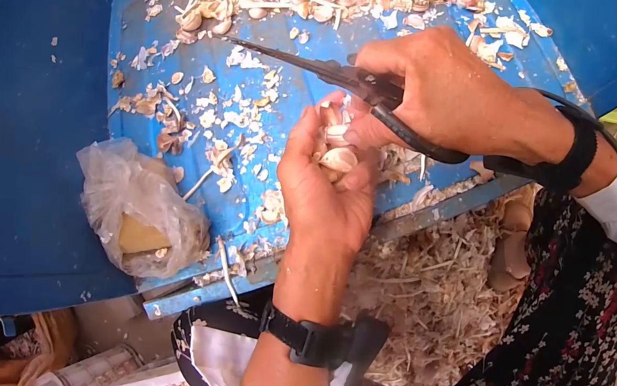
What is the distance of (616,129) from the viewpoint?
57.6cm

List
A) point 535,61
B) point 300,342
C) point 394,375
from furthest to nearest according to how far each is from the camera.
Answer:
point 394,375
point 535,61
point 300,342

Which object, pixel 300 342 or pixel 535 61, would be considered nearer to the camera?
pixel 300 342

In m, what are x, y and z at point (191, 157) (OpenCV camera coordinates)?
(-0.135, -0.037, 0.358)

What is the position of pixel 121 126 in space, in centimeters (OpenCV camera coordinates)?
(-25.1, -7.9, 37.9)

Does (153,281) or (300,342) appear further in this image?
(153,281)

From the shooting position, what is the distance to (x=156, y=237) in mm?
313

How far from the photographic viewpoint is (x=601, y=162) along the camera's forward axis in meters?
0.146

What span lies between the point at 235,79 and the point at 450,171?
26.0 centimetres

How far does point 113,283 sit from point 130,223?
7.7 centimetres

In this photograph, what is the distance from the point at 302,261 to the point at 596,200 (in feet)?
0.731

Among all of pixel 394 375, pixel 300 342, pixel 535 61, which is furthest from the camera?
pixel 394 375

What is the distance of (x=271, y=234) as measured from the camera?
330mm

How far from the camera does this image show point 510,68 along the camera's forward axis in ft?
1.037

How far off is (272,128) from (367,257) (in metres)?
0.267

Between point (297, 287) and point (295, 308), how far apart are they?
17 millimetres

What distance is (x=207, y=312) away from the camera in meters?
0.297

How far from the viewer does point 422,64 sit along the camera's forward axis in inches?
6.67

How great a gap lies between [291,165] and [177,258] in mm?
156

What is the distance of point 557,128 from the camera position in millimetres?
152

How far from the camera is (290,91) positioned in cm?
34.8

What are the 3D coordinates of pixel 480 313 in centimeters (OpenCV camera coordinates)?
(32.4, 24.7, 55.2)
